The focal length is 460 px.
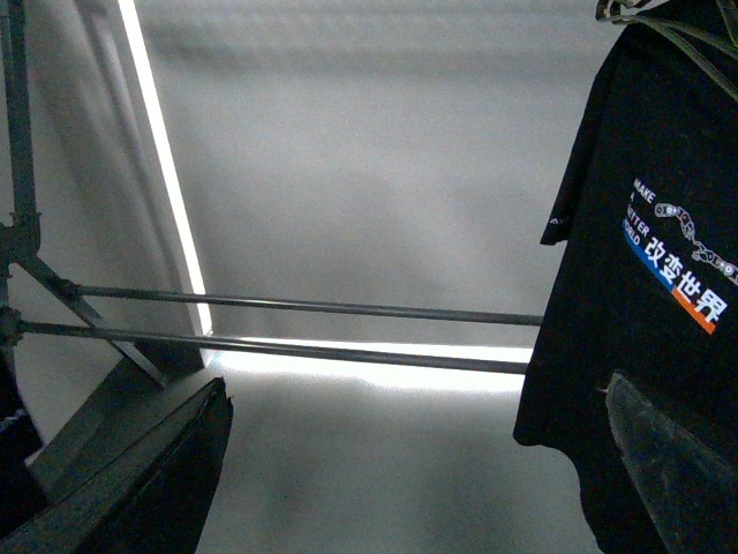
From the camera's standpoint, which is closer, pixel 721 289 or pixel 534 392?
pixel 721 289

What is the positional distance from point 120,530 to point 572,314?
2.570 ft

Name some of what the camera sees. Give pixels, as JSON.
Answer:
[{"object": "black MAKE-lettered T-shirt", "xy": [630, 347]}]

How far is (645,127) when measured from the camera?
22.57 inches

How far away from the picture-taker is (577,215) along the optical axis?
69.5cm

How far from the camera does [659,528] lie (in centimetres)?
8.6

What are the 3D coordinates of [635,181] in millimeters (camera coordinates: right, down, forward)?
(353, -134, 605)

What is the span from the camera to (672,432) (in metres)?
0.081

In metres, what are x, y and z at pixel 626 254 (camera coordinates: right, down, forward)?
(0.361, -0.039, 0.641)

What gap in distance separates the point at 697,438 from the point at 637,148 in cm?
62.8

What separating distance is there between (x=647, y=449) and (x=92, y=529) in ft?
0.310

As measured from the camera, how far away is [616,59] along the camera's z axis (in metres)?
0.583

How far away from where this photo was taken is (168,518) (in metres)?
0.079

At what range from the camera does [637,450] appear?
0.090 m

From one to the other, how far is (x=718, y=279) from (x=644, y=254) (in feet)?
0.432

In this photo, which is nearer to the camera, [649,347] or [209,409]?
[209,409]

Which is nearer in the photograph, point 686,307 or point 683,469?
point 683,469

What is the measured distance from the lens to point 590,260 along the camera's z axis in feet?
2.306
